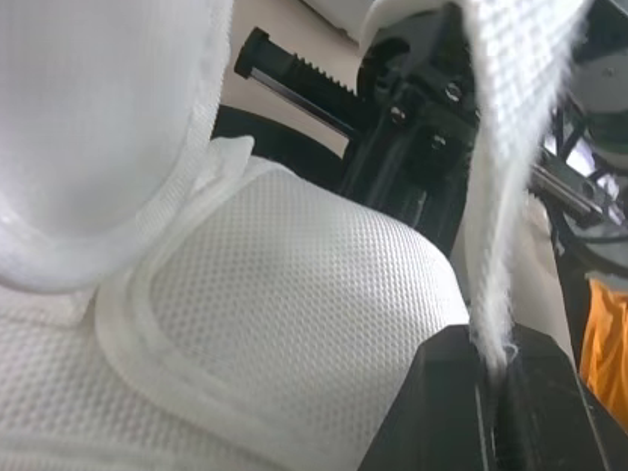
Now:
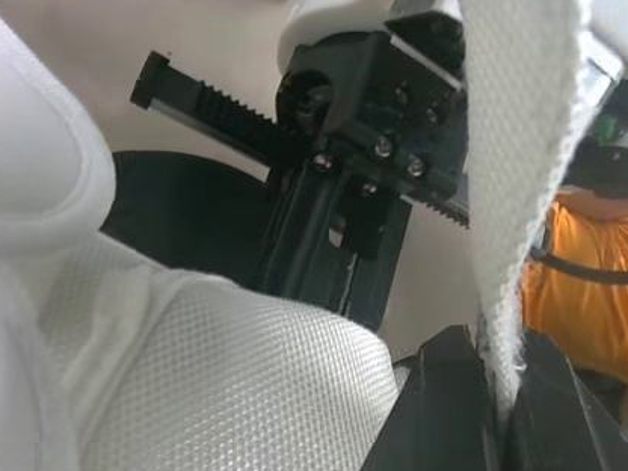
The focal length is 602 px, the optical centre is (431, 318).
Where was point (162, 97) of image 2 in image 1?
[260, 66]
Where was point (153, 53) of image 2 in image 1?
[255, 29]
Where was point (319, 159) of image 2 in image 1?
[394, 110]
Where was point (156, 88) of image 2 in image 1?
[255, 58]
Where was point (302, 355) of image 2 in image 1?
[369, 240]
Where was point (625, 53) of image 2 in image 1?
out of view
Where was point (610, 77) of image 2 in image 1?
out of view
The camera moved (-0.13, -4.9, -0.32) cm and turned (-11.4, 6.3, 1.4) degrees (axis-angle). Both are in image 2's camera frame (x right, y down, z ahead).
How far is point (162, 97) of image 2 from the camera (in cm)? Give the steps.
Same point in image 1: (260, 66)
Lens distortion: small
Without the rotation = (260, 66) rotated by (11.4, -6.3, -1.4) degrees = (152, -99)
Shift in y = -99 - 97 = -196 px
Pixels from centre = -99 - 318 = -417 px
Depth = (focal length * move down - pixels from centre * move ahead) / shift = (602 * (-4.9) - (-417) * (-0.32)) / (-196) = (-2949.8 - 133.44) / (-196) = -3083.24 / (-196) = 15.7 cm
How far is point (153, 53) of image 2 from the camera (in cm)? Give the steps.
Same point in image 1: (255, 29)
Lens distortion: small
Without the rotation = (255, 29) rotated by (11.4, -6.3, -1.4) degrees = (141, -148)
Shift in y = -148 - 53 = -201 px
Pixels from centre = -148 - 318 = -466 px
Depth = (focal length * move down - pixels from centre * move ahead) / shift = (602 * (-4.9) - (-466) * (-0.32)) / (-201) = (-2949.8 - 149.12) / (-201) = -3098.92 / (-201) = 15.4 cm
